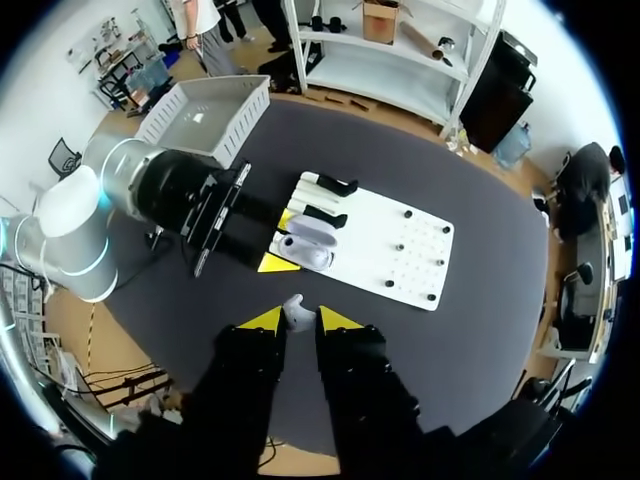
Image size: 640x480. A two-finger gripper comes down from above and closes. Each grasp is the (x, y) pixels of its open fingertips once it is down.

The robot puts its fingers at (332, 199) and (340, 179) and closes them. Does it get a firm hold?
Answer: Yes

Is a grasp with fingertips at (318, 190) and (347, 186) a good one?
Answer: No

